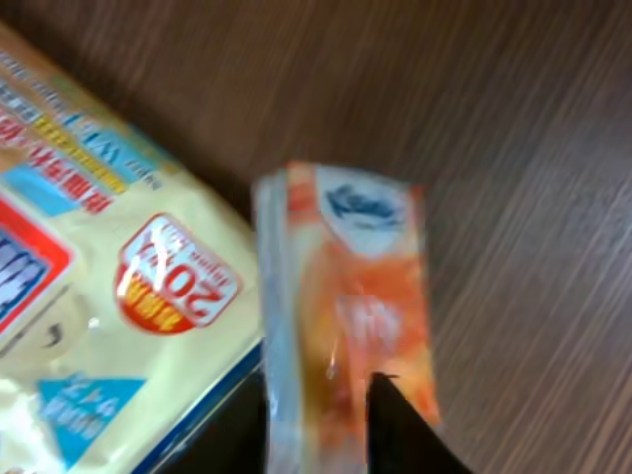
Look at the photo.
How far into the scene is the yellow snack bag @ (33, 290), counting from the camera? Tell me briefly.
The yellow snack bag @ (33, 290) sits 5.2 inches from the camera.

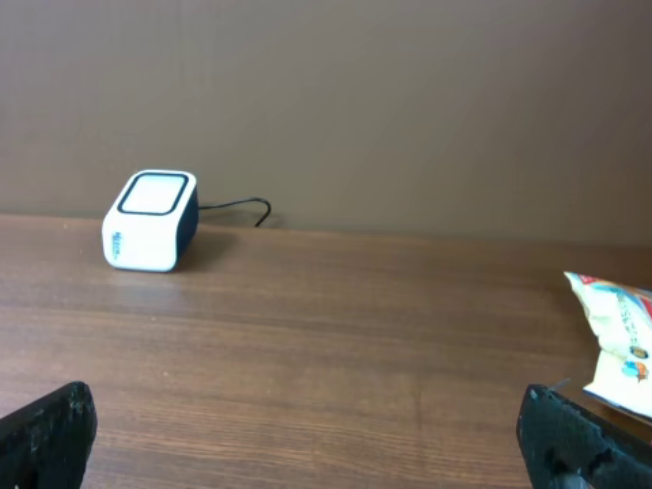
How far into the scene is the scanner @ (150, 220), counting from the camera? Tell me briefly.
The scanner @ (150, 220) sits 19.3 inches from the camera.

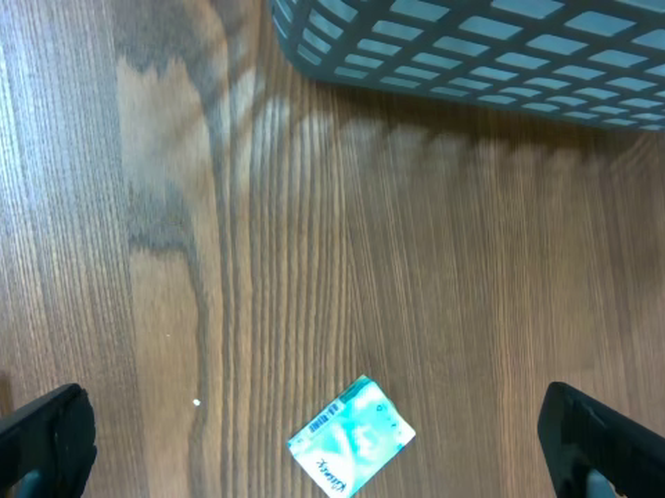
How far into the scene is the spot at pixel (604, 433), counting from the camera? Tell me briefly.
The spot at pixel (604, 433) sits 3.0 inches from the camera.

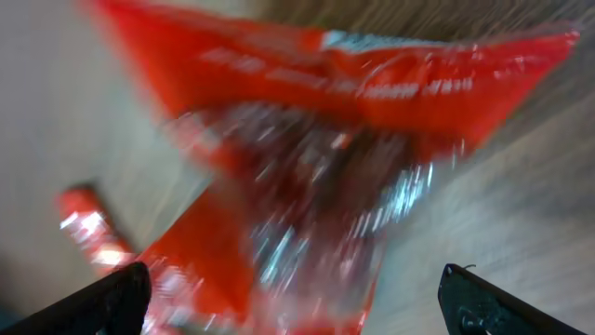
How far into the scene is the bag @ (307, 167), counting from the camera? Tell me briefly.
The bag @ (307, 167) sits 4.7 inches from the camera.

